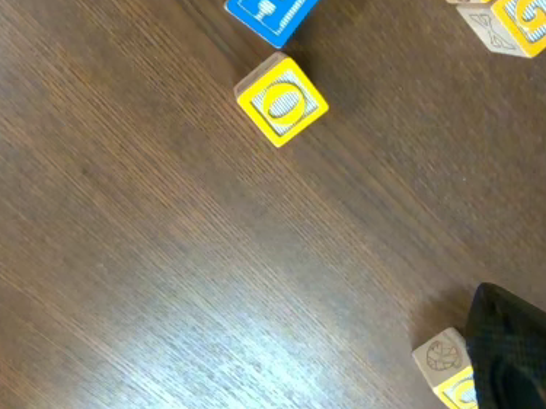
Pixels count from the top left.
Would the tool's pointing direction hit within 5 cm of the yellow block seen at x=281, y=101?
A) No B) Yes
B)
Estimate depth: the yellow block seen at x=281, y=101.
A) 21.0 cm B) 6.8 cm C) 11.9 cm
A)
